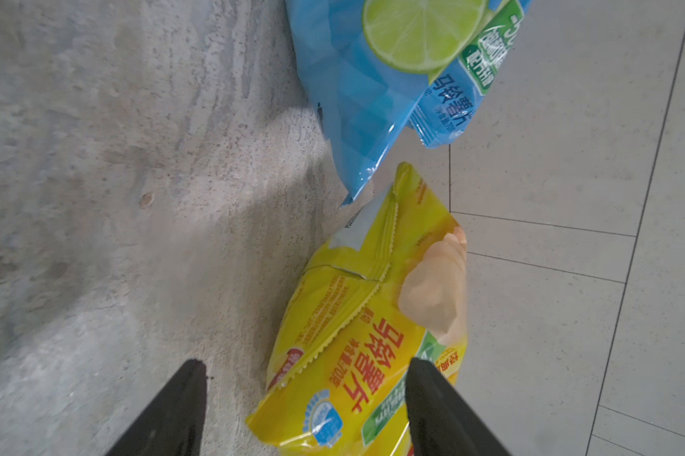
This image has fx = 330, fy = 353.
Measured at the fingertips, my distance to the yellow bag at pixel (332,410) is 3 centimeters.
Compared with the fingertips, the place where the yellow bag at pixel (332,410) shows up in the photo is lower.
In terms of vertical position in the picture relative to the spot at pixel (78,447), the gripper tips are further up.
